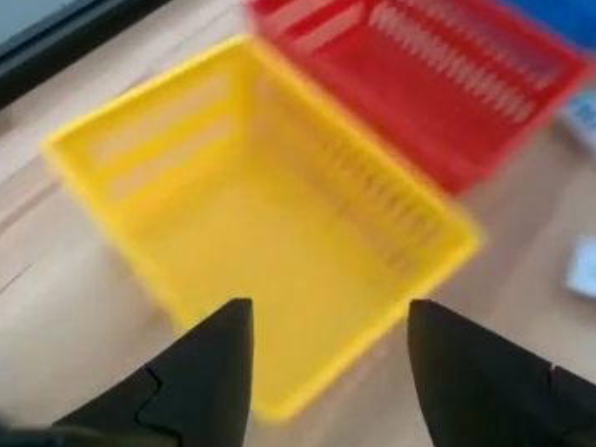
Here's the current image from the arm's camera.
With this view, which vertical direction should the gripper go to line up with the red basket at x=450, y=71?
up
Answer right or left: where is the red basket at x=450, y=71 relative to the yellow basket at x=249, y=197 in the photo?
right
Will the fingertips go beyond the red basket at x=450, y=71 if the gripper is pushed forward 0.58 metres?
yes
Hey, if I nudge the gripper 0.1 metres forward, are the fingertips going to end up past the yellow basket at x=249, y=197?
no
Should the red basket at x=450, y=71 go down or up in the frame in order to reach the yellow basket at x=249, y=197?
down
